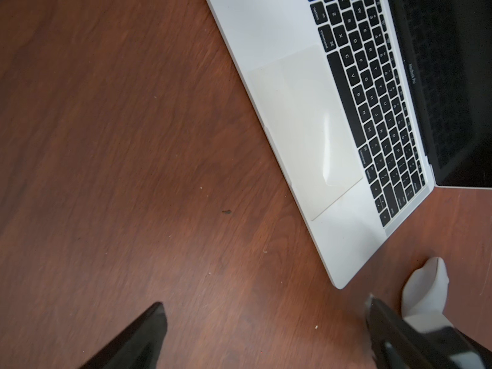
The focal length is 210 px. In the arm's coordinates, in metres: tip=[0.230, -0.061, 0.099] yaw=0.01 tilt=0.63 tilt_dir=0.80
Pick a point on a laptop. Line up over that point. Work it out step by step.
Laptop: pixel (405, 96)
Going straight down, the gripper lands at: (221, 250)
Gap right in the picture ≈ 0.233 m
Gap up in the picture ≈ 0.155 m
Picture right, in the arm's axes = (cos(yaw), sin(yaw)) = (cos(0.01), sin(0.01)) = (1.000, 0.010)
Picture up, in the arm's axes = (-sin(yaw), cos(yaw)) = (-0.010, 1.000)
Move = gap right × picture right + gap up × picture up = 0.233 × (1.000, 0.010) + 0.155 × (-0.010, 1.000) = (0.231, 0.157) m
New position = tip + move = (0.230, -0.061) + (0.231, 0.157) = (0.461, 0.096) m
Length of the move = √(0.231² + 0.157²) = 0.279 m
Already lined up (within 0.02 m)? 0.279 ≥ 0.02, so no
